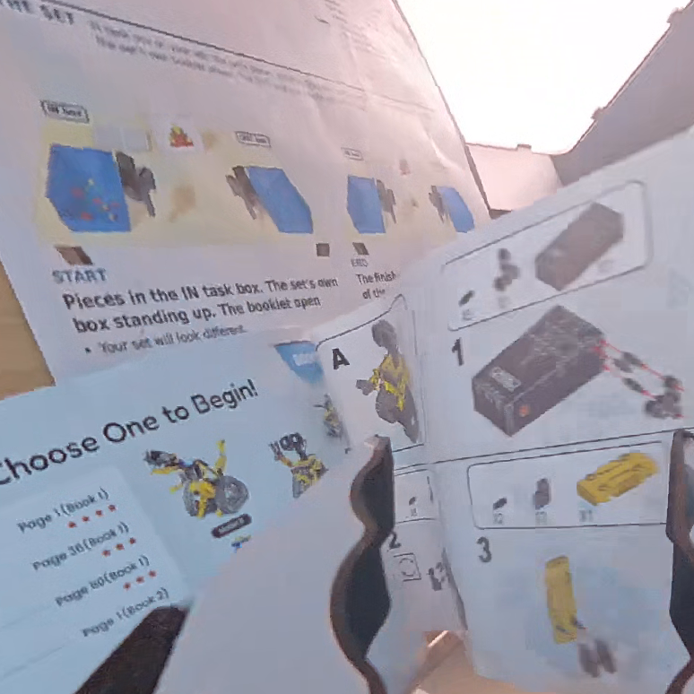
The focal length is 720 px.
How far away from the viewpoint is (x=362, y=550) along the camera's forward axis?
0.332 feet

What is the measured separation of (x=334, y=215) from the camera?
34.3 centimetres

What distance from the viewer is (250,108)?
0.326 m

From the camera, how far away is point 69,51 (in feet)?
0.901

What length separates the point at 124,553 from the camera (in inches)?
8.44

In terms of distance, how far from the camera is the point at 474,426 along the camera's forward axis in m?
0.181

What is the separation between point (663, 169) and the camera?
0.461ft
